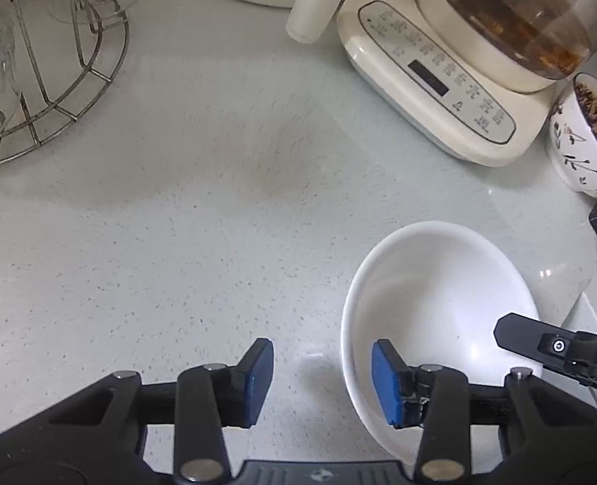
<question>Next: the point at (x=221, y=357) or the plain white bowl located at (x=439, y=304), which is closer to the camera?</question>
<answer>The point at (x=221, y=357)</answer>
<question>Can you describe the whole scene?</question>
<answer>A black gripper with blue fingertips reaches over a pale speckled countertop, with one finger over a white bowl. At the top right, a cream appliance with a control panel holds a glass vessel of brown liquid, next to a white patterned container. Part of a round wire rack is visible at the top left.</answer>
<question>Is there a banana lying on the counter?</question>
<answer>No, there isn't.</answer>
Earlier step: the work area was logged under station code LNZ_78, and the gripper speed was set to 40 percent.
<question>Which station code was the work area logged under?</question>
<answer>LNZ_78</answer>
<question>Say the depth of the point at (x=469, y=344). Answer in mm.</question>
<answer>219 millimeters</answer>
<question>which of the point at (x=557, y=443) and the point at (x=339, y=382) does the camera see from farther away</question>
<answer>The point at (x=339, y=382)</answer>
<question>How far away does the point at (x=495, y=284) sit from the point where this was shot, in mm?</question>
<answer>203 millimeters</answer>
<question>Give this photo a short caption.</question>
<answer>Robot gripper above a kitchen counter</answer>
